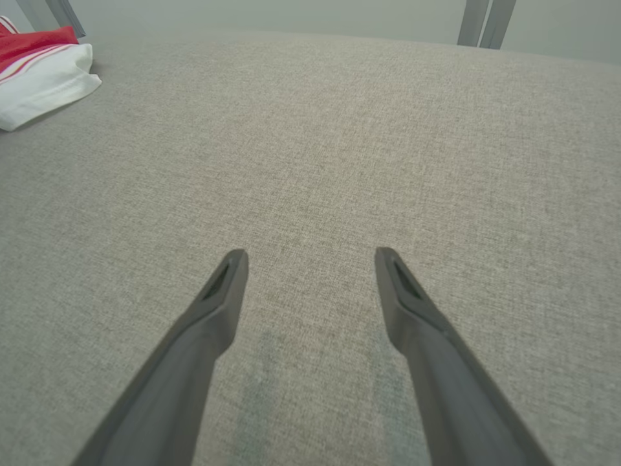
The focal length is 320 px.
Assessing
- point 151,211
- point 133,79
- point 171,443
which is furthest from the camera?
point 133,79

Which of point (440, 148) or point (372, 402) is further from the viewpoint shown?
point (440, 148)

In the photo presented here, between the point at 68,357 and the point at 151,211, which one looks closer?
the point at 68,357

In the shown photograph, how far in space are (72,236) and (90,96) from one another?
0.182 meters

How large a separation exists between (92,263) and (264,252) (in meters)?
0.101

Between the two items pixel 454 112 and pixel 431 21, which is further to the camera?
pixel 431 21

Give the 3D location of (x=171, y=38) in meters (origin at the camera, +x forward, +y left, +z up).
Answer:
(0.380, 0.171, 0.240)

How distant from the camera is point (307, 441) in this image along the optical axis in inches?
4.77

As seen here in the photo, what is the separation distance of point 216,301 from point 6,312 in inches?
6.70

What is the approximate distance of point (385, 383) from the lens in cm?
12.8

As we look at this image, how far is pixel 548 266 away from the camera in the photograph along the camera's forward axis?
150 mm

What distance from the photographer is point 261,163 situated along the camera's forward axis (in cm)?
20.8

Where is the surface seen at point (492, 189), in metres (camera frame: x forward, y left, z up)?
(0.179, -0.101, 0.024)

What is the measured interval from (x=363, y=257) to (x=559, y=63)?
0.924 feet

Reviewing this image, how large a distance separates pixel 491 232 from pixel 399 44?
0.245 meters

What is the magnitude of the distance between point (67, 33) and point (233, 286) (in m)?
0.443

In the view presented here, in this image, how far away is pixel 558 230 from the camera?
0.161 metres

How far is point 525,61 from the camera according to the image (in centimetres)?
28.5

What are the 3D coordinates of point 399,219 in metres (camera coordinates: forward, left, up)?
(0.172, -0.047, 0.007)

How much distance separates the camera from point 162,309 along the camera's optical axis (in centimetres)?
15.6

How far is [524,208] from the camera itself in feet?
0.559

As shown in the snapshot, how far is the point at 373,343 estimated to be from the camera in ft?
0.449

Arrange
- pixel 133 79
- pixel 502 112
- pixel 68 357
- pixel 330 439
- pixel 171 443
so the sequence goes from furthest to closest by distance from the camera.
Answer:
pixel 133 79, pixel 502 112, pixel 68 357, pixel 330 439, pixel 171 443
